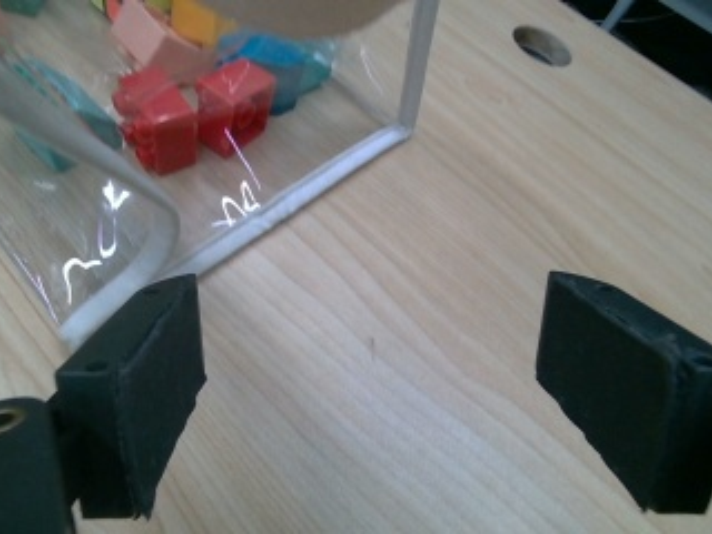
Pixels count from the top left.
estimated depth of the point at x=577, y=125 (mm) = 329
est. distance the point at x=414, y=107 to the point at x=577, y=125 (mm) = 136
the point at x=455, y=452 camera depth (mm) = 184
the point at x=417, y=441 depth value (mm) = 182
